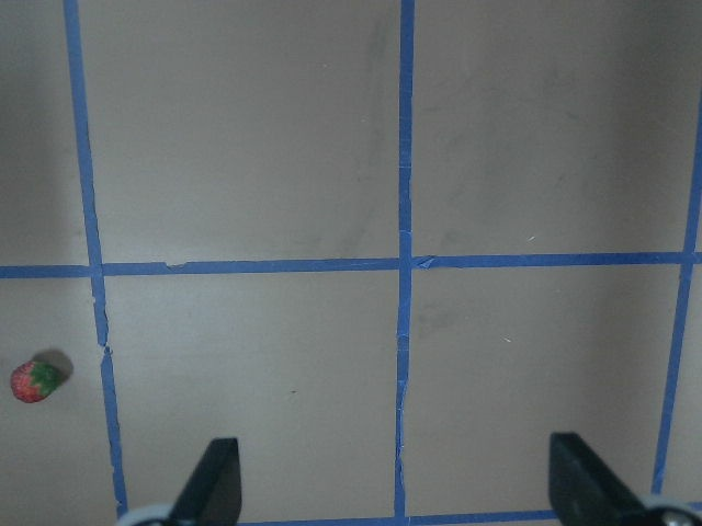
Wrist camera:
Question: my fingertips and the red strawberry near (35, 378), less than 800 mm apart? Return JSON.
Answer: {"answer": true}

